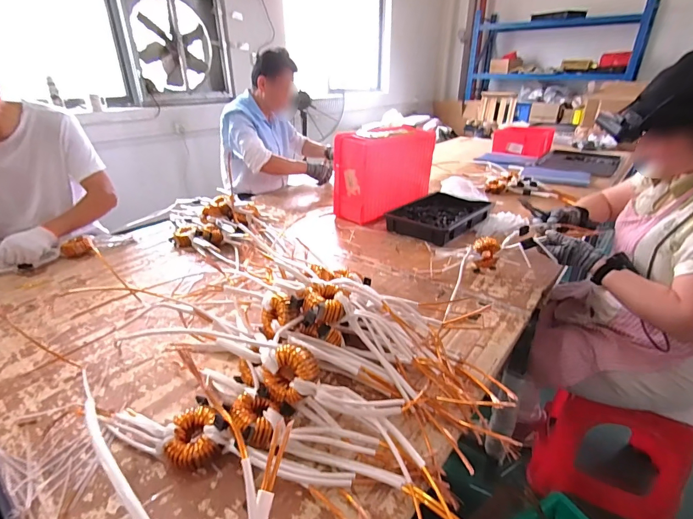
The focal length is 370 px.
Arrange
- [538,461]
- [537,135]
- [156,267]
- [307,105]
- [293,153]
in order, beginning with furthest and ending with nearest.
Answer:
[307,105]
[537,135]
[293,153]
[538,461]
[156,267]

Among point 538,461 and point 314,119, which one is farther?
point 314,119

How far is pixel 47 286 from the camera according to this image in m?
0.942

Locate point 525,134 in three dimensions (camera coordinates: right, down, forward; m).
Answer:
(1.073, -0.747, 2.234)

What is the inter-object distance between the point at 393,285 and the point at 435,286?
10.1 centimetres

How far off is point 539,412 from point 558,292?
39.4 centimetres

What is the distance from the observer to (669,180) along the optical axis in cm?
85.9

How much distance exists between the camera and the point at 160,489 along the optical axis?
480 millimetres

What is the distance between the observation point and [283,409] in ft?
1.741

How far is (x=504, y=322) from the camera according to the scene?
78.1cm

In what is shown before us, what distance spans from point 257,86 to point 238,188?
430 mm

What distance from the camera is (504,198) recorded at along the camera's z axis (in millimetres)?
1555

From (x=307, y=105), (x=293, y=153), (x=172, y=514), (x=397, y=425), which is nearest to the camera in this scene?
(x=172, y=514)

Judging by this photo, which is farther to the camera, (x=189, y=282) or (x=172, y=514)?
(x=189, y=282)

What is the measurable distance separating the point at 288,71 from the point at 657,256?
4.754 feet

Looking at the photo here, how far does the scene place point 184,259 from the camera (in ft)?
3.546

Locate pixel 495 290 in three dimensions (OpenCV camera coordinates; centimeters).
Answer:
(36.1, 7.5, 90.5)

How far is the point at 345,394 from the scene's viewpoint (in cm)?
53.1

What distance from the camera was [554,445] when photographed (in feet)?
3.709

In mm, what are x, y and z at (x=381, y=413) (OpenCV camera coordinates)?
(49, 215, 522)

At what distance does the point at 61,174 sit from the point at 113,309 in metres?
0.588

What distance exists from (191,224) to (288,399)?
0.861 meters

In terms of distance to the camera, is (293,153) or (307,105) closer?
(293,153)
